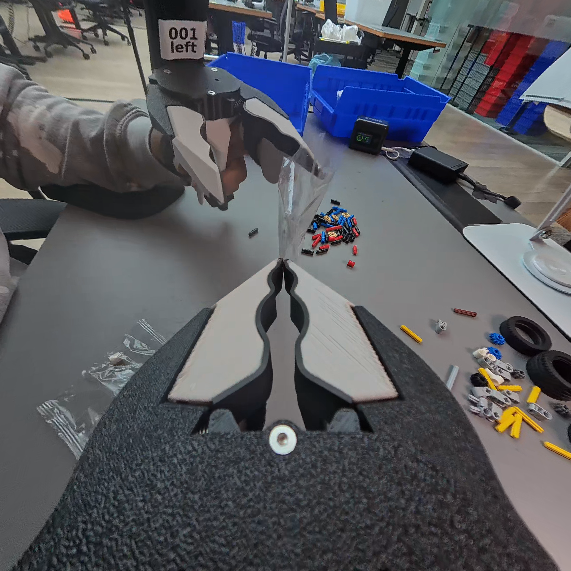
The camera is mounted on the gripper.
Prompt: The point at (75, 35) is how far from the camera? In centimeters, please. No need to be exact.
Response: 365

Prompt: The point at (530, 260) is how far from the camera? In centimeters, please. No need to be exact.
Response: 35

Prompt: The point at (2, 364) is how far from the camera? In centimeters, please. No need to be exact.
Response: 19

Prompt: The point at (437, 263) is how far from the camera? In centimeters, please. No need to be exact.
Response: 34

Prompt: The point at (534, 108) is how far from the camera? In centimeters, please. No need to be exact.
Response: 335

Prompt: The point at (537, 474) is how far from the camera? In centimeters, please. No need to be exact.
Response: 19

